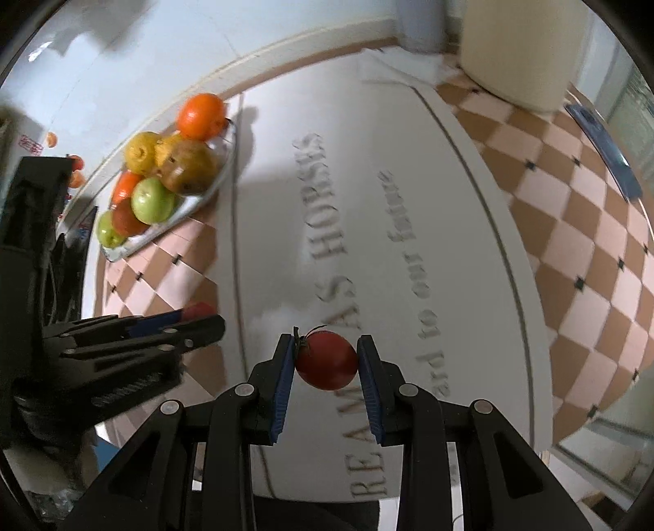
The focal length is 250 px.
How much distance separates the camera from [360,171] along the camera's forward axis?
0.213 metres

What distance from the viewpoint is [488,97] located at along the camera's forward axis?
0.637ft

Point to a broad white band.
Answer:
(409,212)

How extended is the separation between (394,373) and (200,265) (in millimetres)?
224

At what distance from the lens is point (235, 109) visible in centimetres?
29.7

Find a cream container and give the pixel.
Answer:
(519, 49)

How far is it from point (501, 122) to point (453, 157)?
9.3cm

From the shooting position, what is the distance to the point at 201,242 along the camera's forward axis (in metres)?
0.246

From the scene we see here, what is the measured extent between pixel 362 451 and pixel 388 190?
21.4 cm

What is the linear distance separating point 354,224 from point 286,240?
60mm

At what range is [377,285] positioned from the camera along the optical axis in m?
0.186

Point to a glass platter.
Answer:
(220, 180)

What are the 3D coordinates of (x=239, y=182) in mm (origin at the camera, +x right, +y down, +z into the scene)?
(-94, -105, 250)

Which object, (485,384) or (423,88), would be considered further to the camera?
(423,88)

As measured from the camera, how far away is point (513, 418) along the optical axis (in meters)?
0.131

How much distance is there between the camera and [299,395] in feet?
0.597

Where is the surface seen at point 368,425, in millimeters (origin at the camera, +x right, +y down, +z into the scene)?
(31, 109, 163)

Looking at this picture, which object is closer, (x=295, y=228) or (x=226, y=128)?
(x=295, y=228)

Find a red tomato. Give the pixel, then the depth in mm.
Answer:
(327, 361), 101 mm

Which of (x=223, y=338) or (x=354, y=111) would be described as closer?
(x=223, y=338)

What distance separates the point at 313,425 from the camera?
17.3 centimetres
